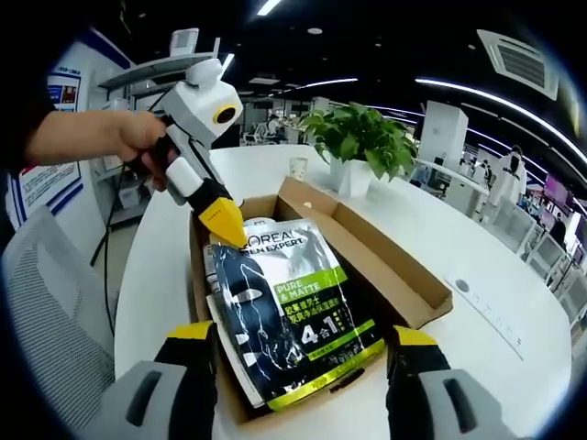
The spot at (381, 373) appears at a camera distance of 17.1 centimetres.
Of the pair the spot at (239, 126) and the spot at (251, 254), the one farther out is the spot at (239, 126).
The depth of the spot at (144, 311) is 19.7 centimetres.
Out of the spot at (370, 242) and the spot at (328, 188), the one further from the camera is the spot at (328, 188).
The distance between the lens and the spot at (321, 81) is 446.1 centimetres.
The spot at (381, 373) and the spot at (370, 242) sit about 23.5 centimetres from each other.
Measured point to point, the spot at (321, 81) and the spot at (144, 311) are 650.5 centimetres apart.
